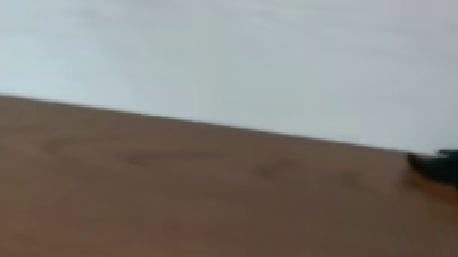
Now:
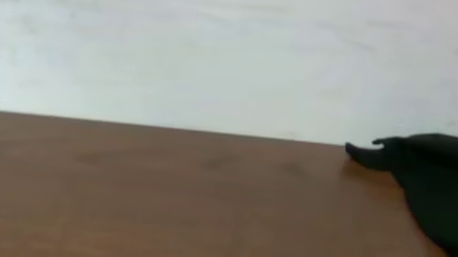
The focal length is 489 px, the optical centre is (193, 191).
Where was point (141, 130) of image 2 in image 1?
[195, 127]
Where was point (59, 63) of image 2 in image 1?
[115, 58]
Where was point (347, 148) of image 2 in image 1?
[410, 158]
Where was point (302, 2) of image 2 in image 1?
[373, 2]
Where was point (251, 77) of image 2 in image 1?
[312, 78]
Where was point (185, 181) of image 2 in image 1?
[238, 189]
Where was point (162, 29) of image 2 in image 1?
[222, 26]
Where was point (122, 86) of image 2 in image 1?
[177, 82]
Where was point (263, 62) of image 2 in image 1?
[326, 64]
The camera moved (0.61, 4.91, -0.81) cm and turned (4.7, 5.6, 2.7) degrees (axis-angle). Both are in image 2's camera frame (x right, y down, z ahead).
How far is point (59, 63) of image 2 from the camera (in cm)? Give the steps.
Match in image 1: (115, 58)
Lens distortion: small
With the camera's turn undone = (115, 58) rotated by (-4.7, -5.6, -2.7) degrees = (62, 103)
Shift in y = 103 - 63 = 40 px
Pixels from centre = 103 - 191 = -88 px
Depth = (focal length × move down - pixels from centre × move ahead) / shift = (489 × 4.91 - (-88) × (-0.81)) / 40 = (2400.99 - 71.28) / 40 = 2329.71 / 40 = 58.2 cm
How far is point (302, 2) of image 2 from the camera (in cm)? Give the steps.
Match in image 1: (373, 2)
Lens distortion: small
With the camera's turn undone = (373, 2) rotated by (-4.7, -5.6, -2.7) degrees = (309, 45)
Shift in y = 45 - 2 = 43 px
Pixels from centre = 45 - 191 = -146 px
Depth = (focal length × move down - pixels from centre × move ahead) / shift = (489 × 4.91 - (-146) × (-0.81)) / 43 = (2400.99 - 118.26) / 43 = 2282.73 / 43 = 53.1 cm
